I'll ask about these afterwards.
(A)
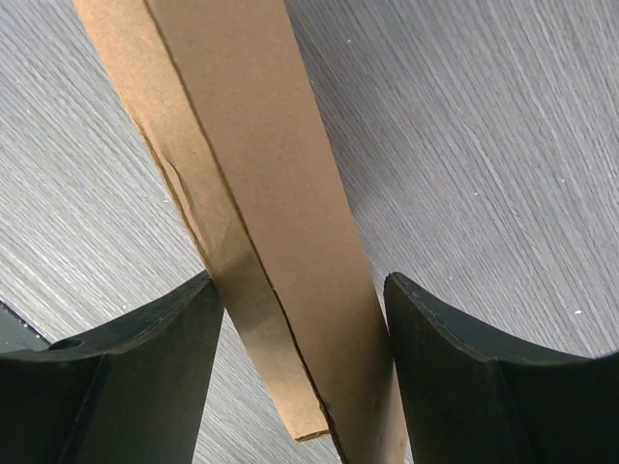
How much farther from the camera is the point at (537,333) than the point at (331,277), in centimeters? 12.4 centimeters.
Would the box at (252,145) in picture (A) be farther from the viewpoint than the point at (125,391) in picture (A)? Yes.
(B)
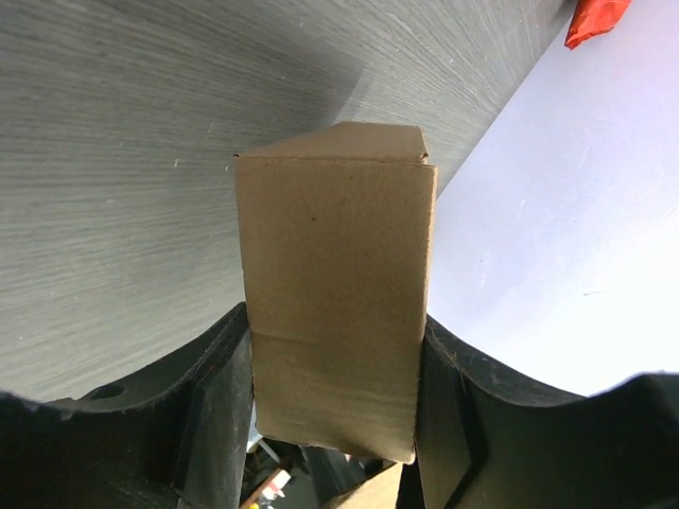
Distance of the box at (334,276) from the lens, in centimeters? 11.0 centimeters.
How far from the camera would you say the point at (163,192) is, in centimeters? 19.2 centimeters.
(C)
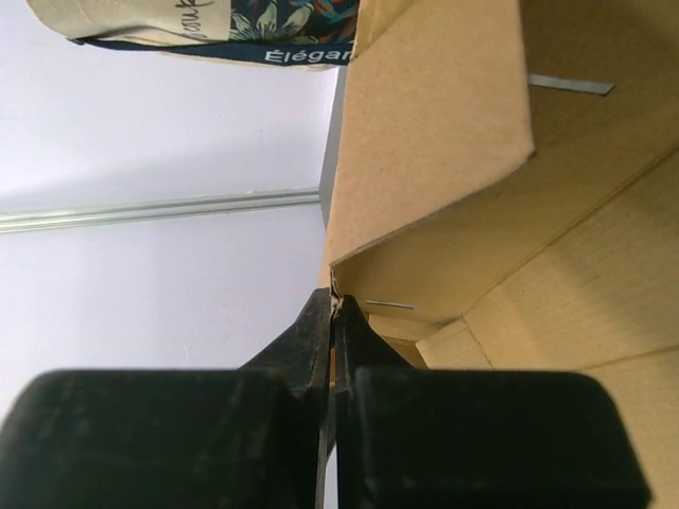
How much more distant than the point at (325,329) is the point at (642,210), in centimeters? 2.9 centimeters.
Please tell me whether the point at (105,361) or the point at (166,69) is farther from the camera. The point at (105,361).
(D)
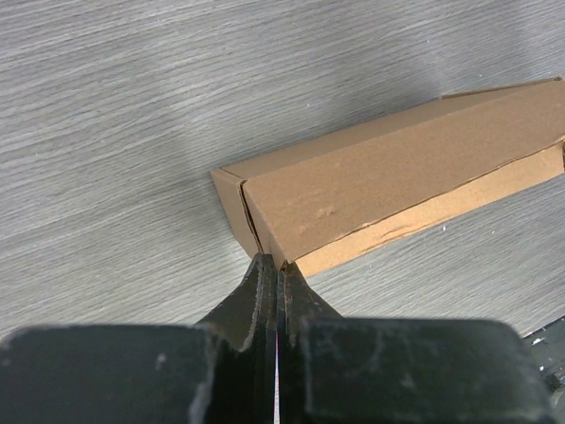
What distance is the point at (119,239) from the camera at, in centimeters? 23.2 centimeters.
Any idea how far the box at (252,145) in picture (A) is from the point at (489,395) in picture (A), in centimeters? 8.0 centimeters.
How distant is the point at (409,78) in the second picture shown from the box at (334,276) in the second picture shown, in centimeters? 26.2 centimeters.
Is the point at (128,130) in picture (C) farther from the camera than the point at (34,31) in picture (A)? Yes.
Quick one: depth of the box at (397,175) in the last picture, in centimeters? 15.0 centimeters.
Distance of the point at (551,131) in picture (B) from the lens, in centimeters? 70.0 centimeters.
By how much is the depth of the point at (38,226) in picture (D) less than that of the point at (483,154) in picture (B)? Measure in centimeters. 52.7 centimeters.
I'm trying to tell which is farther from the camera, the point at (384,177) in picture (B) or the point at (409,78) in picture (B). The point at (409,78) in picture (B).
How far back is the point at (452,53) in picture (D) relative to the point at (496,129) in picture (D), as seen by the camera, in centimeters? 11.8 centimeters.
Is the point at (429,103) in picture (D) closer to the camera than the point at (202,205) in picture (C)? Yes.
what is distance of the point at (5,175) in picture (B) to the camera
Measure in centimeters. 13.0 centimeters.
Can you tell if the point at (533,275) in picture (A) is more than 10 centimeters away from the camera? Yes.
